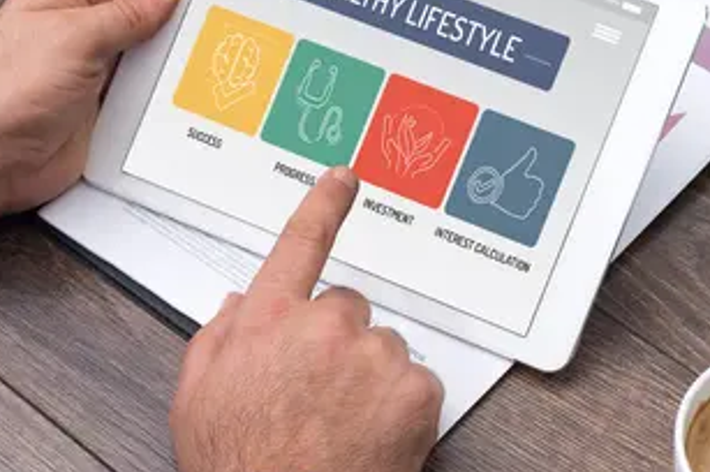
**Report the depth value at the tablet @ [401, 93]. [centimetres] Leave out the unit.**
107

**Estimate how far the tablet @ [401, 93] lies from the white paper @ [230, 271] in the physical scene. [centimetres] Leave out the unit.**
11

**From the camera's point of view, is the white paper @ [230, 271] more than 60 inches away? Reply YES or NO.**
NO

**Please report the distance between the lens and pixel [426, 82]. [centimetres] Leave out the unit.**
106

